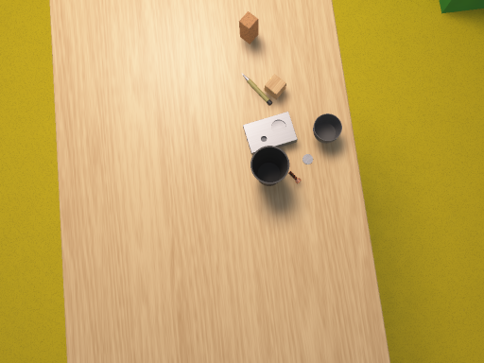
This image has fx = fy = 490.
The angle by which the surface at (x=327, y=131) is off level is 0°.
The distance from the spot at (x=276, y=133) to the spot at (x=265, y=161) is 6.3 cm.
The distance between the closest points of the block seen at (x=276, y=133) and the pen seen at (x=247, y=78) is 2.9 cm.
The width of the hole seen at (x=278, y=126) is 3.2 cm.
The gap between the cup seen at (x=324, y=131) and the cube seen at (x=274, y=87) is 9.9 cm.
